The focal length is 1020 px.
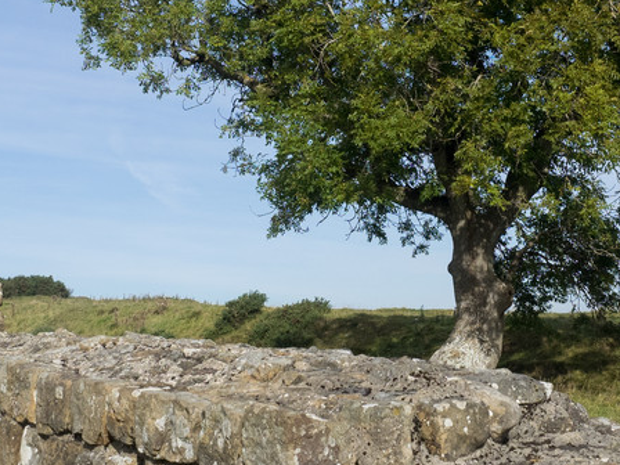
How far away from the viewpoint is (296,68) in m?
20.0

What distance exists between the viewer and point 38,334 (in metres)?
12.0

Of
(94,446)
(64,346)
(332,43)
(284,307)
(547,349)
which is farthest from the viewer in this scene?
(284,307)

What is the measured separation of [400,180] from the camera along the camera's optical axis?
2024 cm

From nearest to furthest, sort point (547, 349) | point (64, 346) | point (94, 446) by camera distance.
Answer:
point (94, 446), point (64, 346), point (547, 349)

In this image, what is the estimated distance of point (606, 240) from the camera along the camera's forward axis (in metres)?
19.0

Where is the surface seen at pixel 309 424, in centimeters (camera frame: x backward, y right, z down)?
(-575, 0, 107)

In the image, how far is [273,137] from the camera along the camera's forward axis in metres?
18.2

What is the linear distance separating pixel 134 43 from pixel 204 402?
15497 mm

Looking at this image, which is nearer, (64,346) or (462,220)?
(64,346)

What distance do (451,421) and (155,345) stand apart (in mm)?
3976

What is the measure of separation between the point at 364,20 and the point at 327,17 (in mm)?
845

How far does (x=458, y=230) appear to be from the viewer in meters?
20.1

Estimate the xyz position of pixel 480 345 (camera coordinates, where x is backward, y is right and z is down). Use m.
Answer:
(-19.39, 3.28, 2.15)

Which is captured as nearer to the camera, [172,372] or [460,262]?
[172,372]

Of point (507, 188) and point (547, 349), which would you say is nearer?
point (507, 188)

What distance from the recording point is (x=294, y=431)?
5.73 m

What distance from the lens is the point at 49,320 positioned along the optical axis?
123 feet

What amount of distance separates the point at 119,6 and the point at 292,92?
4.99 m

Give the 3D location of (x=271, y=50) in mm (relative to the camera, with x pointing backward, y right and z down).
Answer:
(-20923, -771, -3757)

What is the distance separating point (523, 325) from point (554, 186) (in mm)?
7812

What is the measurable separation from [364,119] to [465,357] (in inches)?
201

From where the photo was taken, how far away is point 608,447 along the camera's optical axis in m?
6.28
